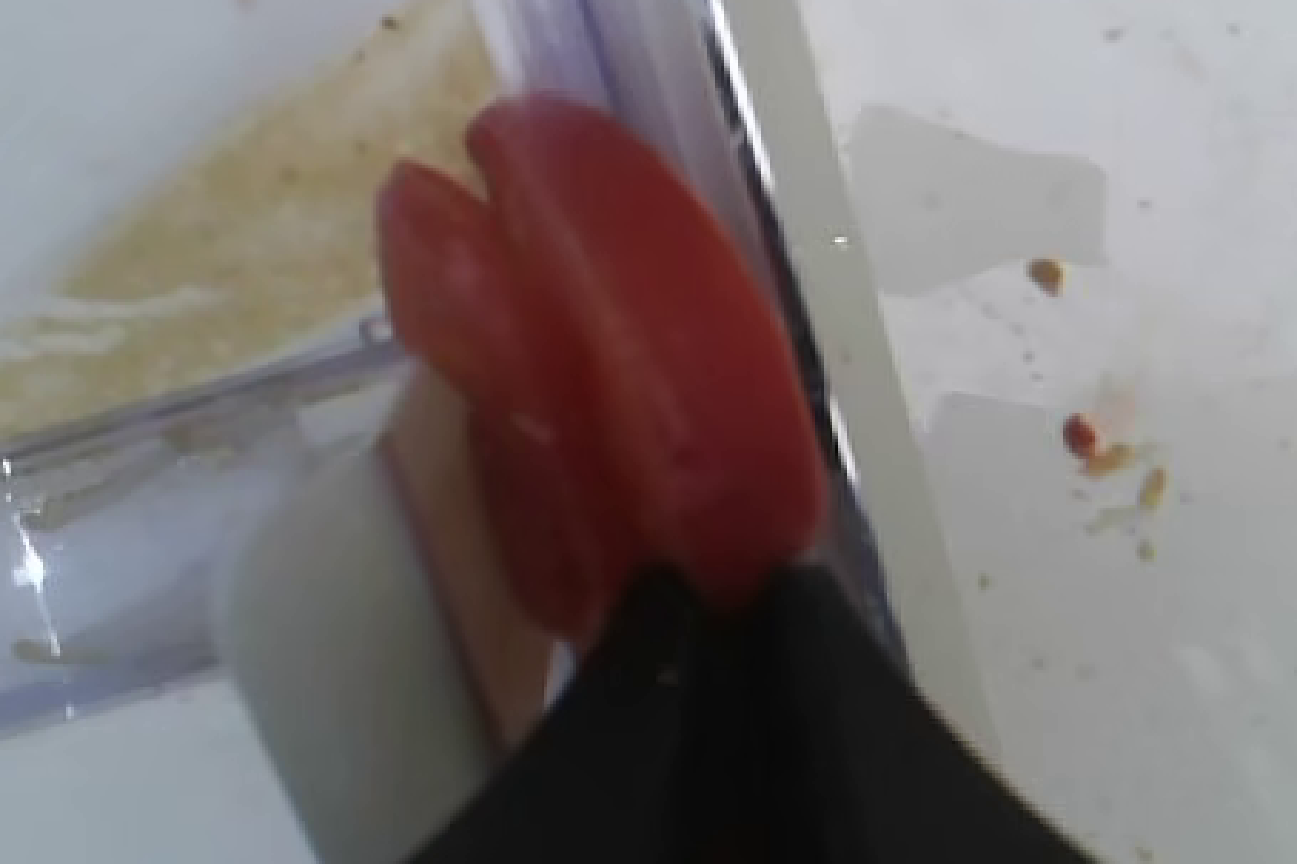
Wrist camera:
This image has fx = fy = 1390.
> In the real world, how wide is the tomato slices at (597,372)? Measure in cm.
~3 cm
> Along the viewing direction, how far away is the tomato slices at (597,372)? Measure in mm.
~119 mm
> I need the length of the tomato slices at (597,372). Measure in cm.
~5 cm
